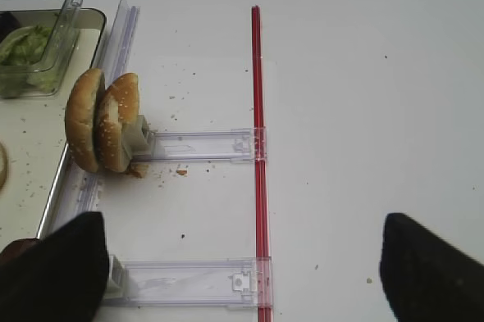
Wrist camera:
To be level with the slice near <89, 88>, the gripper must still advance 21.1 centimetres.
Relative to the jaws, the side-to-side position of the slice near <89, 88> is 12.2 centimetres to the left.
